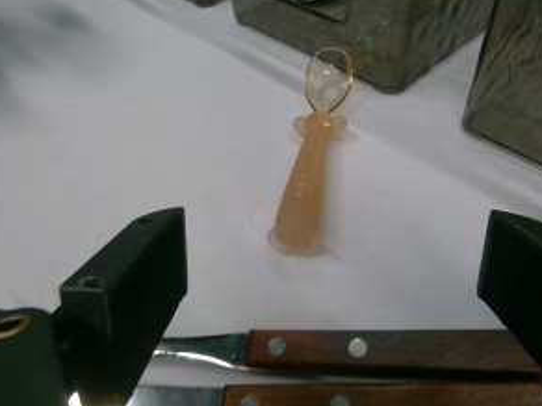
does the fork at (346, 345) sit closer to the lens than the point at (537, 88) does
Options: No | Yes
Yes
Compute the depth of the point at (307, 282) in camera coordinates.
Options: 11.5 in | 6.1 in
6.1 in
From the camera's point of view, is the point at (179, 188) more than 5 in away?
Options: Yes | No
Yes
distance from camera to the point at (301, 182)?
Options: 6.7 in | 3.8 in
6.7 in
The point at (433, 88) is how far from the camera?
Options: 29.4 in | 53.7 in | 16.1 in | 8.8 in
8.8 in
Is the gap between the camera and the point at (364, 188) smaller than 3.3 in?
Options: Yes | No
No
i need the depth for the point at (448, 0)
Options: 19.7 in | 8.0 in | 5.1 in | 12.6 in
8.0 in
